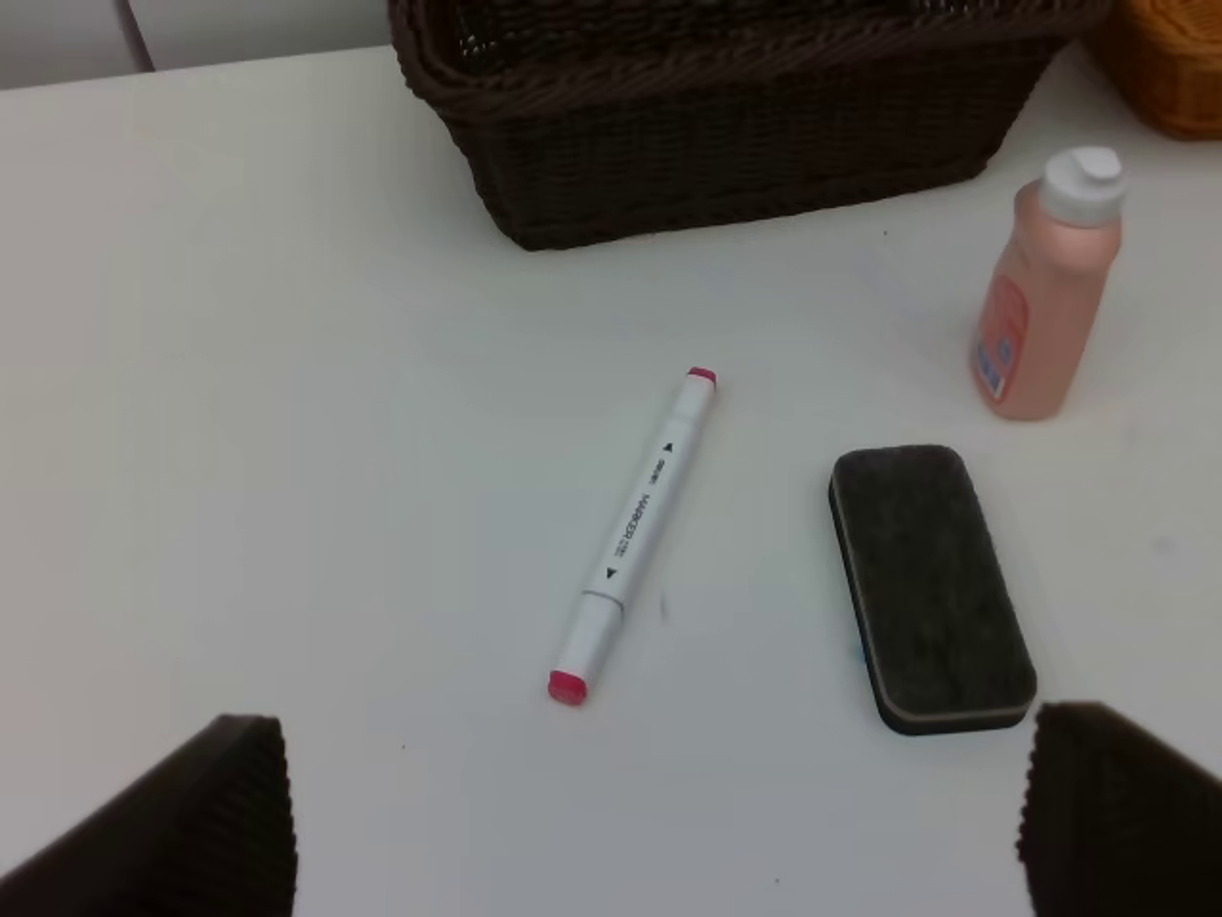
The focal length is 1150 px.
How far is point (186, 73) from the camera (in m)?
0.647
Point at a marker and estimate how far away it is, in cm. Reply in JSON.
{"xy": [631, 533], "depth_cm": 45.1}
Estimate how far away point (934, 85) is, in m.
0.507
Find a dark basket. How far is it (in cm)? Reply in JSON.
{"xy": [724, 104], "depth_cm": 49.2}
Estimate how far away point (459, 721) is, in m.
0.416
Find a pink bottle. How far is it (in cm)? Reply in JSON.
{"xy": [1043, 293], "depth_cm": 43.1}
